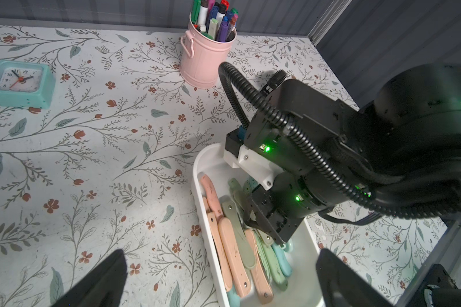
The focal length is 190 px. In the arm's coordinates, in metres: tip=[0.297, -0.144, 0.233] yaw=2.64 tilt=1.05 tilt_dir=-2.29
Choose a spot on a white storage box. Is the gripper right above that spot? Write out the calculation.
White storage box: pixel (294, 305)
Going straight down, the gripper lands at: (166, 268)
Gap right in the picture ≈ 0.173 m
Gap up in the picture ≈ -0.042 m
Picture right, in the arm's axes = (cos(yaw), sin(yaw)) = (cos(2.64), sin(2.64)) = (-0.877, 0.481)
Picture up, in the arm's axes = (-sin(yaw), cos(yaw)) = (-0.481, -0.877)
Move = gap right · picture right + gap up · picture up = 0.173 · (-0.877, 0.481) + (-0.042) · (-0.481, -0.877) = (-0.132, 0.120) m
Target = tip + move = (0.297, -0.144) + (-0.132, 0.120) = (0.165, -0.024) m
Distance to move = √((-0.132)² + 0.120²) = 0.178 m
Lined up (within 0.02 m)? 0.178 ≥ 0.02, so no
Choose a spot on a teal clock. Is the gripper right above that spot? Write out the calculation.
Teal clock: pixel (21, 86)
Going straight down, the gripper lands at: (166, 268)
Gap right in the picture ≈ -0.243 m
Gap up in the picture ≈ 0.216 m
Picture right, in the arm's axes = (cos(yaw), sin(yaw)) = (cos(2.64), sin(2.64)) = (-0.877, 0.481)
Picture up, in the arm's axes = (-sin(yaw), cos(yaw)) = (-0.481, -0.877)
Move = gap right · picture right + gap up · picture up = -0.243 · (-0.877, 0.481) + 0.216 · (-0.481, -0.877) = (0.109, -0.306) m
Target = tip + move = (0.297, -0.144) + (0.109, -0.306) = (0.406, -0.450) m
Distance to move = √(0.109² + (-0.306)²) = 0.325 m
Lined up (within 0.02 m)? 0.325 ≥ 0.02, so no
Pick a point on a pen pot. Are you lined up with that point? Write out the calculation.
Pen pot: pixel (204, 53)
Going straight down, the gripper lands at: (166, 268)
Gap right in the picture ≈ 0.014 m
Gap up in the picture ≈ 0.328 m
Picture right, in the arm's axes = (cos(yaw), sin(yaw)) = (cos(2.64), sin(2.64)) = (-0.877, 0.481)
Picture up, in the arm's axes = (-sin(yaw), cos(yaw)) = (-0.481, -0.877)
Move = gap right · picture right + gap up · picture up = 0.014 · (-0.877, 0.481) + 0.328 · (-0.481, -0.877) = (-0.170, -0.281) m
Target = tip + move = (0.297, -0.144) + (-0.170, -0.281) = (0.127, -0.425) m
Distance to move = √((-0.170)² + (-0.281)²) = 0.328 m
Lined up (within 0.02 m)? 0.328 ≥ 0.02, so no
